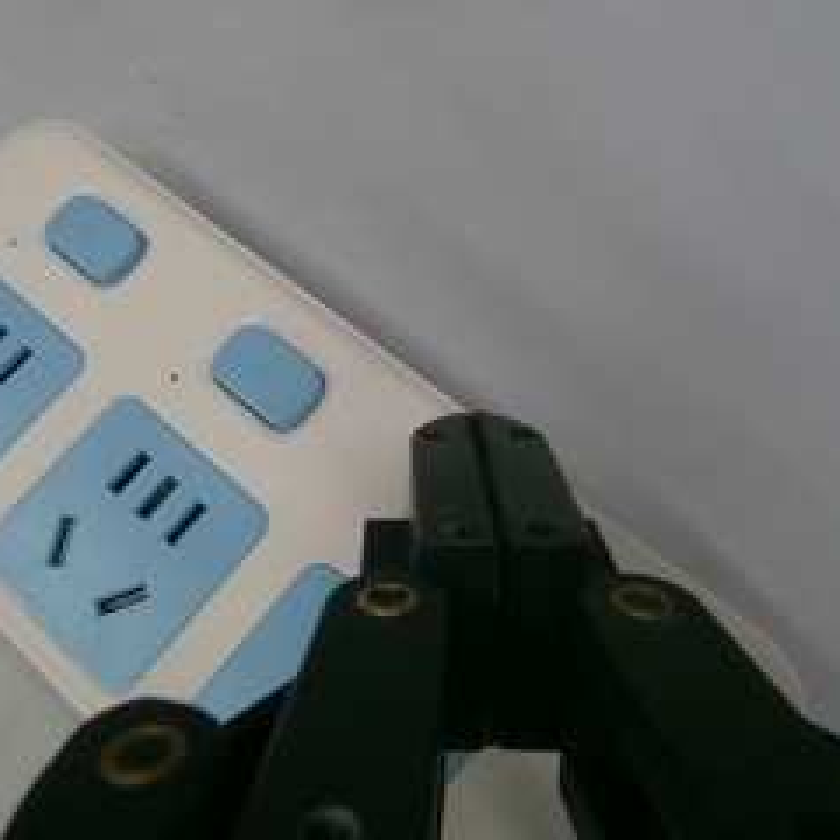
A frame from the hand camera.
[request] How wide does the hand have to open to take the small blue switch button @ 264,372? Reply in plain English.
[reply] I'd estimate 12 mm.
